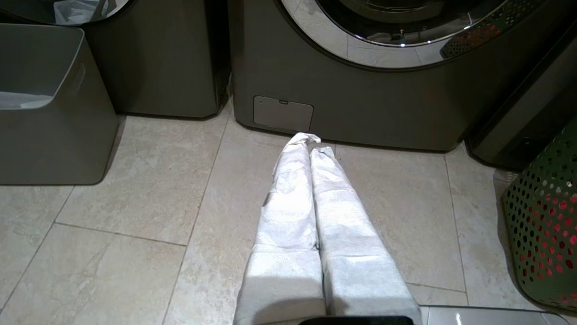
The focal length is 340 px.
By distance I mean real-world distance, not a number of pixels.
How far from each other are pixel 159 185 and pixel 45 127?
0.949 ft

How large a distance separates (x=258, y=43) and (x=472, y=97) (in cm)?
52.8

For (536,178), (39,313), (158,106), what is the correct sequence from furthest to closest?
1. (158,106)
2. (536,178)
3. (39,313)

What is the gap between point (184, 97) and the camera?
35.93 inches

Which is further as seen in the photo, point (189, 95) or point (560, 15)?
point (189, 95)

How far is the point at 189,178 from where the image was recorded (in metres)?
0.884

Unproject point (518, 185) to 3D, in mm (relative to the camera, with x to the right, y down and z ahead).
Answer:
(581, 57, 863)

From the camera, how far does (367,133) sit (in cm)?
94.6

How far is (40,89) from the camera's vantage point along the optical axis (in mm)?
844

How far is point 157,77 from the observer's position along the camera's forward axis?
0.858 meters

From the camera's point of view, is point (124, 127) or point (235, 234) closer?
point (235, 234)

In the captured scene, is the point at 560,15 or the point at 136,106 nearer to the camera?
the point at 560,15

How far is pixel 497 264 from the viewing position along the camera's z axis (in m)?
0.826

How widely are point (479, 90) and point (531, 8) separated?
0.202 metres

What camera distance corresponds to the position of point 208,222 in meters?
0.817

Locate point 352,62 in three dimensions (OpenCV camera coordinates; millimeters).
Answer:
(140, -223, 755)

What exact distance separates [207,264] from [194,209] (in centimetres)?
14.7

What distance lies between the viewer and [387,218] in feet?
2.876

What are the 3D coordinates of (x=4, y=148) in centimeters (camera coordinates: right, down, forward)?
(-60.5, -3.1, 69.1)

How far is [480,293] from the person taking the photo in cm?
78.2

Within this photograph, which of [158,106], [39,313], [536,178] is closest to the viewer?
[39,313]

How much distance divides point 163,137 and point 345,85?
1.720 feet

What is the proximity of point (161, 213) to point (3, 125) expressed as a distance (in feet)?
1.192
